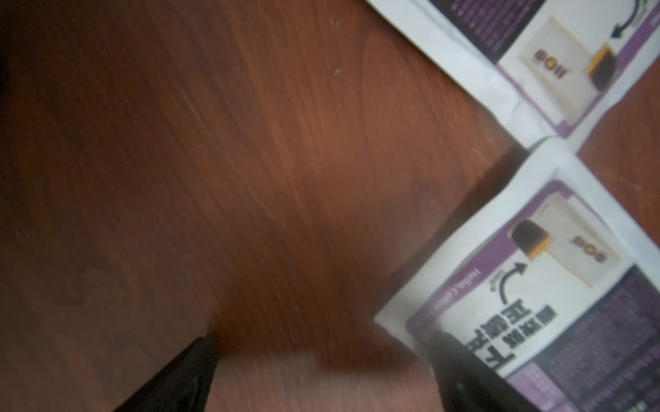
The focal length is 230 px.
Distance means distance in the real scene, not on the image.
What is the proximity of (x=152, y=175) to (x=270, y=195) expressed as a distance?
0.150ft

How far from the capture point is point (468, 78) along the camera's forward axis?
8.1 centimetres

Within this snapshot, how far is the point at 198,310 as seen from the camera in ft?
0.315

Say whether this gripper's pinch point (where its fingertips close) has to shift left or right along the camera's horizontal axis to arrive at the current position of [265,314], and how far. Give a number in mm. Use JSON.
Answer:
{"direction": "left", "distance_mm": 25}

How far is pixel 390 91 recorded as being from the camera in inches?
3.40

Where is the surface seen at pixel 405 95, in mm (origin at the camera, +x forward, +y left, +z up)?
(87, -30, 41)

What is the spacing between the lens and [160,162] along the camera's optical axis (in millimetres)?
89

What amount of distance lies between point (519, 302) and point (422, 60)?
0.304 ft

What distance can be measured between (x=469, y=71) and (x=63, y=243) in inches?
6.51

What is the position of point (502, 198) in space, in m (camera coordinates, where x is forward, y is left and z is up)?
(0.086, -0.066, 0.005)

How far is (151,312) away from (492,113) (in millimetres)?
152

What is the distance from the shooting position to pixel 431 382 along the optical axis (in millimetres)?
102

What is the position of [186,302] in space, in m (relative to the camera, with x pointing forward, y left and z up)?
(0.095, 0.057, -0.035)

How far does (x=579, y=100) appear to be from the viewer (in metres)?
0.082

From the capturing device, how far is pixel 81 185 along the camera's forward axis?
0.293 ft

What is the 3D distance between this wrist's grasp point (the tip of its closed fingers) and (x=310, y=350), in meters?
0.009

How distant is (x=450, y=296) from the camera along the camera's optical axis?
0.089 metres

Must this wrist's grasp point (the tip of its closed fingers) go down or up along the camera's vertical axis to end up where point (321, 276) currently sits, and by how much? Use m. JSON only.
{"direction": "up", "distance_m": 0.025}

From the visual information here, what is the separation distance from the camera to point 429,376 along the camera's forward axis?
0.334 feet

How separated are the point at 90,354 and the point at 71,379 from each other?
0.049ft

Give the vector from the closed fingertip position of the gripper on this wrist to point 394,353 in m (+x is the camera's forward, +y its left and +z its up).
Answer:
(0.005, -0.030, -0.007)
